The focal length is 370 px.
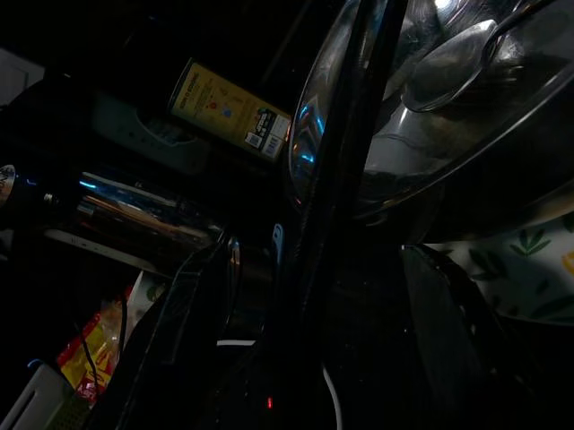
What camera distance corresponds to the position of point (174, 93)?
426mm

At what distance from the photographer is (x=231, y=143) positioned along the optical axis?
44.7 cm

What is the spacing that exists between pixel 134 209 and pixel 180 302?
0.296m

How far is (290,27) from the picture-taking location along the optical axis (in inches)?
19.61

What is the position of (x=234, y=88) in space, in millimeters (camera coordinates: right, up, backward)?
(-70, 150, -441)

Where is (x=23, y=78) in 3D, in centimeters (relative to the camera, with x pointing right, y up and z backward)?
(-35.6, 17.6, -47.5)

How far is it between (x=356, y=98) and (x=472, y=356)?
0.068 meters

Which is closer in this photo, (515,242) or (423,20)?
(515,242)

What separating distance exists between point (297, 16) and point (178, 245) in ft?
1.142

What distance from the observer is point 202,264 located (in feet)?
0.280

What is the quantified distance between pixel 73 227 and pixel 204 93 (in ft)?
0.701

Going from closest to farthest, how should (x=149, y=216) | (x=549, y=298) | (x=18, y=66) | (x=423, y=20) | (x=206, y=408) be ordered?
1. (x=206, y=408)
2. (x=549, y=298)
3. (x=423, y=20)
4. (x=149, y=216)
5. (x=18, y=66)

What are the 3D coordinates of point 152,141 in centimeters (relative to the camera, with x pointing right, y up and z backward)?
(-15.0, 7.5, -38.9)

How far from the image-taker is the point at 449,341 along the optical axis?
3.00 inches

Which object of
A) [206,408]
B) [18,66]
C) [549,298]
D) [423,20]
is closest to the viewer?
[206,408]

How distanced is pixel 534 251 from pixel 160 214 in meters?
0.309

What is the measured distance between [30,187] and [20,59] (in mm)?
278

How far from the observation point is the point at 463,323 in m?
0.072

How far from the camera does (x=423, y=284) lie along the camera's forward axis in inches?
3.64

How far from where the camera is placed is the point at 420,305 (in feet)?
0.308

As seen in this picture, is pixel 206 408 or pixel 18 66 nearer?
pixel 206 408

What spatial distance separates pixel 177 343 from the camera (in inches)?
2.69

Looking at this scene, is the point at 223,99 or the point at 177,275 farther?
the point at 223,99
